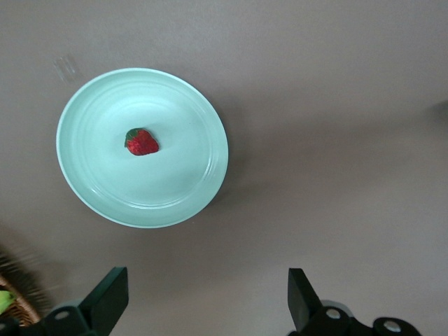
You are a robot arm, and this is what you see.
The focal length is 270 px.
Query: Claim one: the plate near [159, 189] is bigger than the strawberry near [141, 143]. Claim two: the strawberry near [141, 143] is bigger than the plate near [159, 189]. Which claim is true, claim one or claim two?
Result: Claim one
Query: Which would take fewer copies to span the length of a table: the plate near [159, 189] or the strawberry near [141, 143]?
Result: The plate
